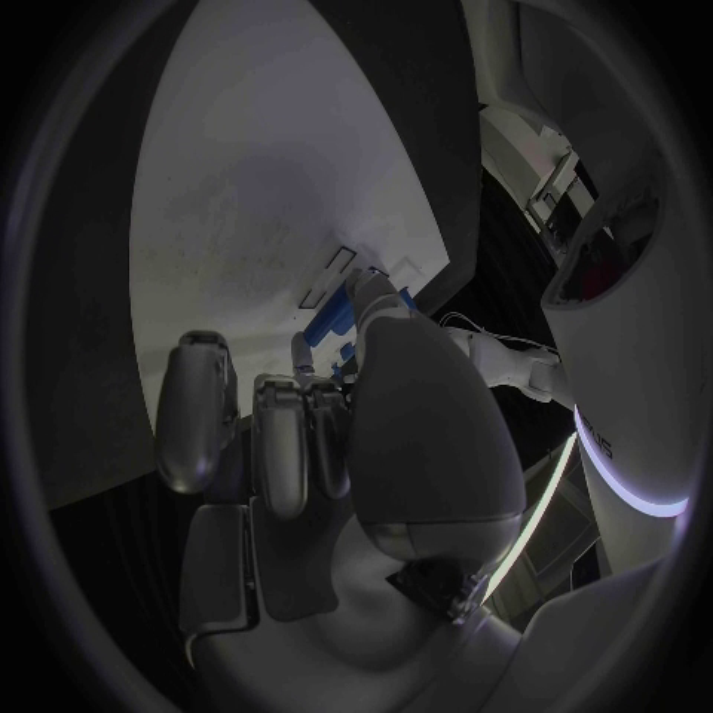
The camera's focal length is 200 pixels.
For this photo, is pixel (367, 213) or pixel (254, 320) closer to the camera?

Pixel (367, 213).

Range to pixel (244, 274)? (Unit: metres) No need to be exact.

Roughly 0.12 metres.

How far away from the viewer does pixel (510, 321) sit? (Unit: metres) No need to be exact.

It's 0.95 metres away.

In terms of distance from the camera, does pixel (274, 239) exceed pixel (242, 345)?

No

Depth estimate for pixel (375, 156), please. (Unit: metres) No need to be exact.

Its depth is about 0.10 metres.

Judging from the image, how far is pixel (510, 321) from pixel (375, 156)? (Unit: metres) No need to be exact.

Looks like 1.25 metres.

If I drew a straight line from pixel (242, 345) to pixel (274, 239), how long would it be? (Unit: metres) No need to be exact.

About 0.10 metres.

